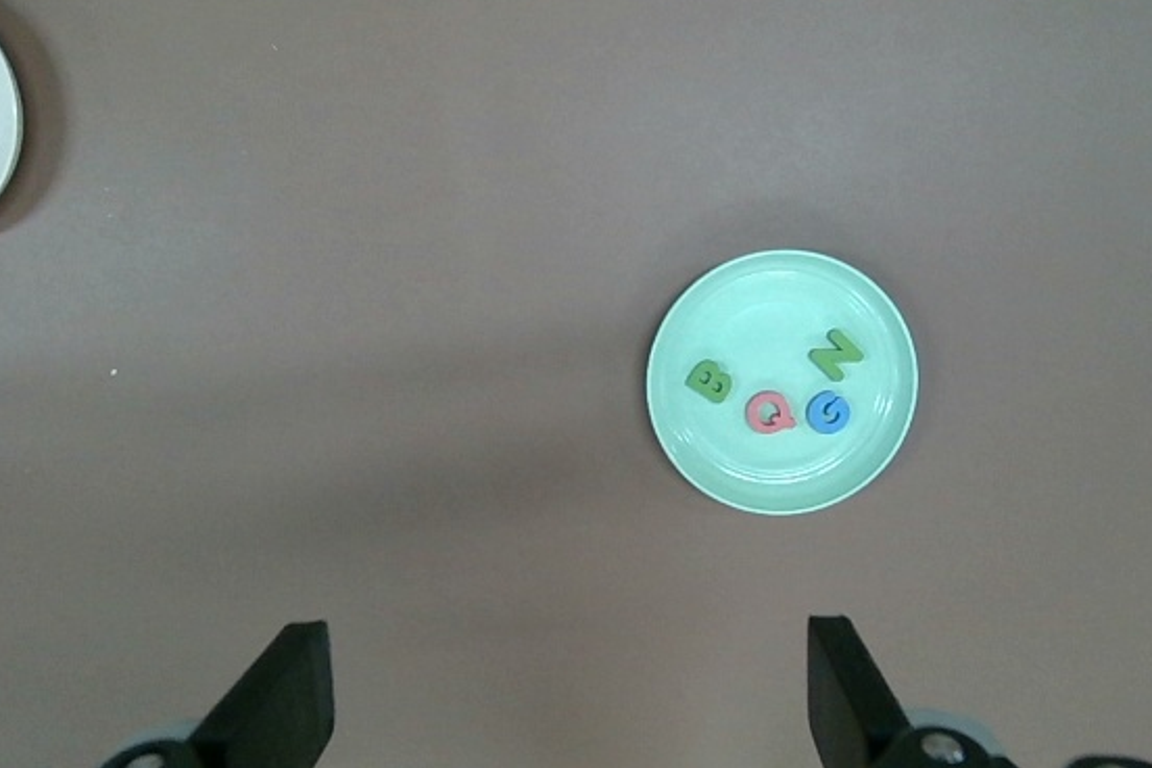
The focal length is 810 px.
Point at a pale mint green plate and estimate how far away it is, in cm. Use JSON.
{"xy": [781, 326], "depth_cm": 60.6}
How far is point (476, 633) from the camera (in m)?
0.654
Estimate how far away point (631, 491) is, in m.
0.632
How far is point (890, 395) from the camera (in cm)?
60.2
